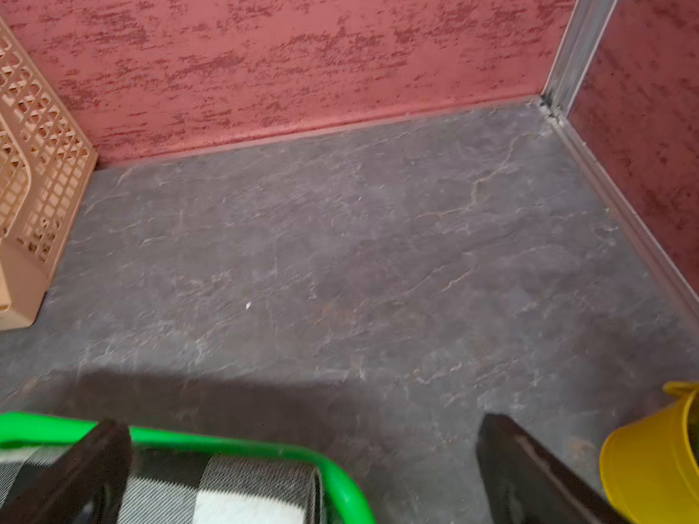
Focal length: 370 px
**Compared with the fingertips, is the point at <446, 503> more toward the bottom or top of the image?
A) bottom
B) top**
A

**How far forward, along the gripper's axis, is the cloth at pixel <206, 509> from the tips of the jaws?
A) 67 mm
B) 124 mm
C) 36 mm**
A

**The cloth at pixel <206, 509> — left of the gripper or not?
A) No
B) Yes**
B

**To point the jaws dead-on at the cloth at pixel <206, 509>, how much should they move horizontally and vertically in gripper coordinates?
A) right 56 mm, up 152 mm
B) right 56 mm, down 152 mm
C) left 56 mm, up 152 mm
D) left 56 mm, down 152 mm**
D

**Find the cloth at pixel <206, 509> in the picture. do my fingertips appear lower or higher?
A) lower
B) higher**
B

